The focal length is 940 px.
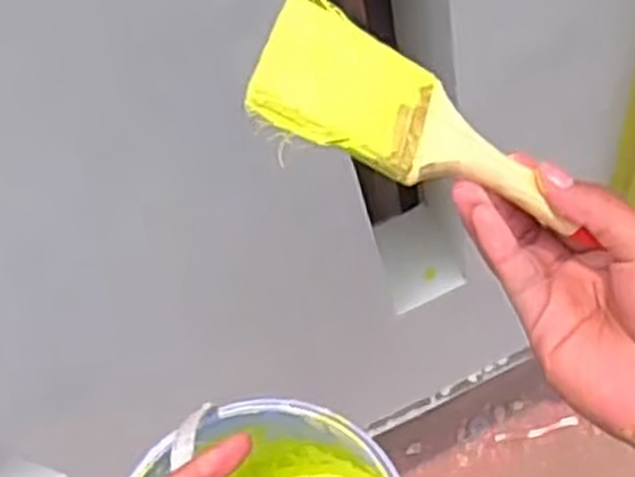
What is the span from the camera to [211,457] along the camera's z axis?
415 millimetres

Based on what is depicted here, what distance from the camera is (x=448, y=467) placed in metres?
1.491

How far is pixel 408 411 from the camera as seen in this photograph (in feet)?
4.524

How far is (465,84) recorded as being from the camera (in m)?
0.891

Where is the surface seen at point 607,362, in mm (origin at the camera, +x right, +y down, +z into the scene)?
(121, 51, 378)

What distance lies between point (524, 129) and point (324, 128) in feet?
1.807

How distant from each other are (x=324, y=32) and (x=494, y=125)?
53.4 centimetres

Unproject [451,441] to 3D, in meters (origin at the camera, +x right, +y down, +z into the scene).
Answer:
(0.218, 0.332, 1.498)

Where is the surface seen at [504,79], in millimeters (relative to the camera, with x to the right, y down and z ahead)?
(175, -149, 875)

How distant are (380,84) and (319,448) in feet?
1.107

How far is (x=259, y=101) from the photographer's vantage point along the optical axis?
0.366m

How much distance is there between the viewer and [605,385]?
0.375 m

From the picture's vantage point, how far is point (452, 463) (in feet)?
4.894

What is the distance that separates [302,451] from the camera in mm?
655

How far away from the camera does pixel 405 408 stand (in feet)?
4.514
